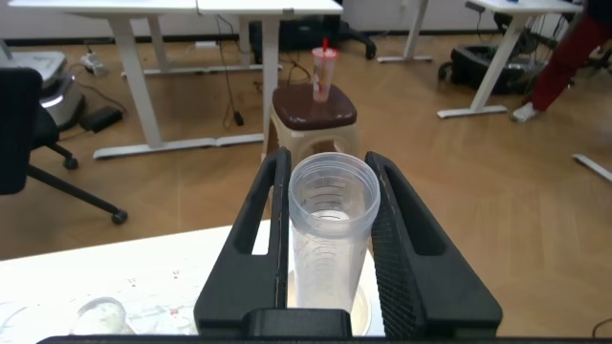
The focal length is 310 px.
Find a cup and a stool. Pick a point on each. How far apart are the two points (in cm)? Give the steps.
Cup: at (323, 55), depth ~ 104.5 cm
Stool: at (313, 128), depth ~ 108.3 cm
Difference in the image plane ~ 24.3 cm
Depth difference = 108.3 - 104.5 = 3.8 cm
Straight-line distance = sqrt(difference in the image plane**2 + depth difference**2) = sqrt(24.3**2 + 3.8**2) = 24.6 cm
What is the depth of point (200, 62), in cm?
245.4
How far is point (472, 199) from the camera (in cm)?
152.8
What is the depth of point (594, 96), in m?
2.478
